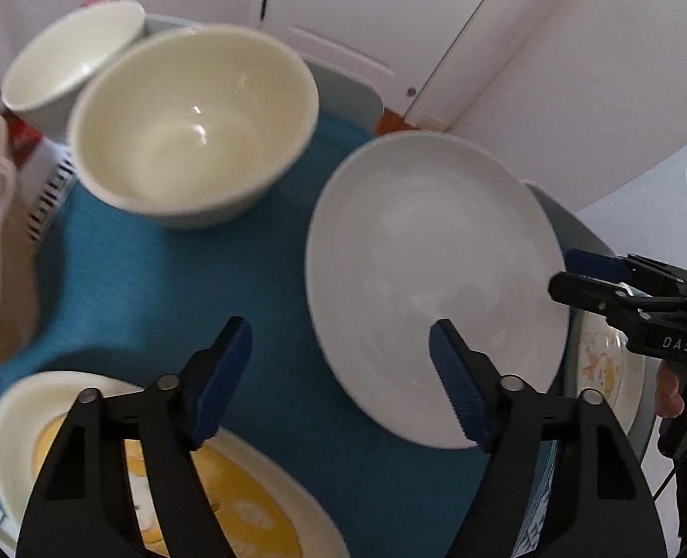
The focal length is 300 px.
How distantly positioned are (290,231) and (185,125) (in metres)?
0.107

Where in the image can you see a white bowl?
[69,60]

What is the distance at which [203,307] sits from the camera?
0.145 meters

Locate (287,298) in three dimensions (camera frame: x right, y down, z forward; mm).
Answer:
(-30, 11, 159)

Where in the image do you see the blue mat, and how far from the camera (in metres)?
(143, 287), 0.137 metres

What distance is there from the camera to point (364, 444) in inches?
5.90

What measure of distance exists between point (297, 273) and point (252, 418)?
82mm

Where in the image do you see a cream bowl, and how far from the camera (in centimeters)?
(193,124), 16.6 centimeters

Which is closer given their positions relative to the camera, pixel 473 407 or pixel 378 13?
pixel 473 407

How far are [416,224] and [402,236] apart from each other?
15mm

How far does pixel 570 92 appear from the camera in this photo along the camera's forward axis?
0.499 m

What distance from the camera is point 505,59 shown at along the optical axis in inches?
28.63

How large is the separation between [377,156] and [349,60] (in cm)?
117.8

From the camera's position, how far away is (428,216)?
19.7cm

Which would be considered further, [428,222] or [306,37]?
[306,37]

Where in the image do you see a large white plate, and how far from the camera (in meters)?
(435, 277), 0.188 meters

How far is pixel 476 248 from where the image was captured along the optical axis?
0.203 metres

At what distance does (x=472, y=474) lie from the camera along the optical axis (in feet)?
0.528

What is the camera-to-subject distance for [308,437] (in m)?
0.143

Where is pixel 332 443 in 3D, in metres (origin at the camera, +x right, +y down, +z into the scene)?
(-0.006, 0.089, 0.146)

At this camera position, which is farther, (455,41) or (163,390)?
(455,41)
